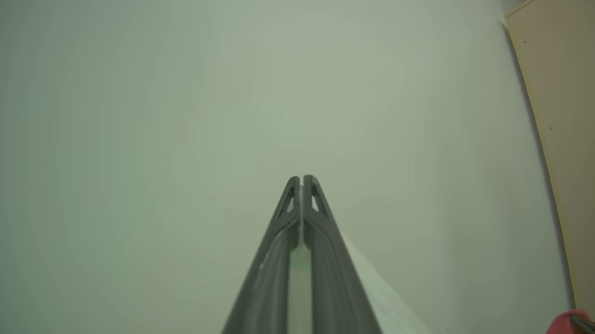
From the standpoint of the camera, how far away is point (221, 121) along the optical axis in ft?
1.378

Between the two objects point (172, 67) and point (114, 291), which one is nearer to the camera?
point (114, 291)

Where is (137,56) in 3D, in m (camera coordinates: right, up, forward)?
(-0.283, 0.214, 0.382)

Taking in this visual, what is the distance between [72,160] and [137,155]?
92 millimetres

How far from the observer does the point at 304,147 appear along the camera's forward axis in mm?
472

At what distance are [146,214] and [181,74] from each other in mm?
257

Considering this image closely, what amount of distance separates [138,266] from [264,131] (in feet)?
1.022

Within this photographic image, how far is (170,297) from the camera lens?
0.348m

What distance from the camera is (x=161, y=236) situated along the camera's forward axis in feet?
1.180

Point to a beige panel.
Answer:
(558, 116)

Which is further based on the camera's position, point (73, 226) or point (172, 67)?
point (172, 67)

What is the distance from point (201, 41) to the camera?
425mm

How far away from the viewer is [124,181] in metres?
0.356

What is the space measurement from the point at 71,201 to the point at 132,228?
9.9 cm

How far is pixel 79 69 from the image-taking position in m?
0.348

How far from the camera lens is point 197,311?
1.169 feet

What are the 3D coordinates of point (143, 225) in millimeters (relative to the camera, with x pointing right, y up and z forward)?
(-250, -78, 354)

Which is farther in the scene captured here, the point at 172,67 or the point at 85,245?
the point at 172,67
